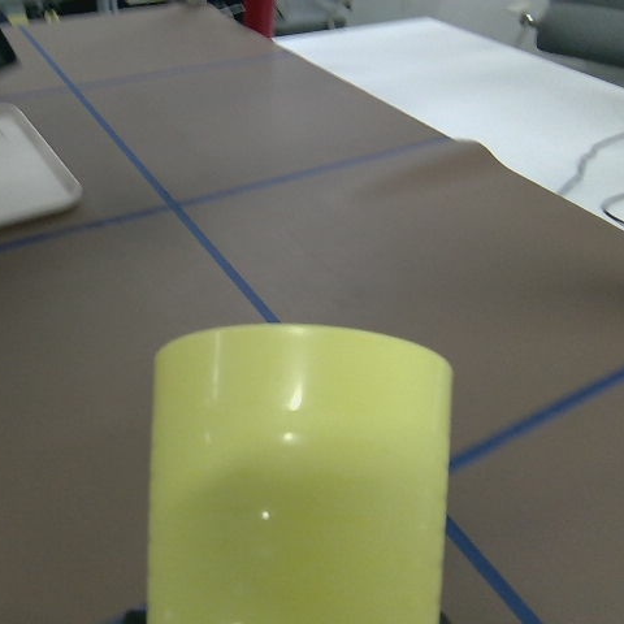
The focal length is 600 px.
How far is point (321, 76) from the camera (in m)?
0.97
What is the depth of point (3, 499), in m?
0.38
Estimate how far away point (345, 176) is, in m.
0.71
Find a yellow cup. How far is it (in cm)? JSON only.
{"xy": [300, 436], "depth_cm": 9.2}
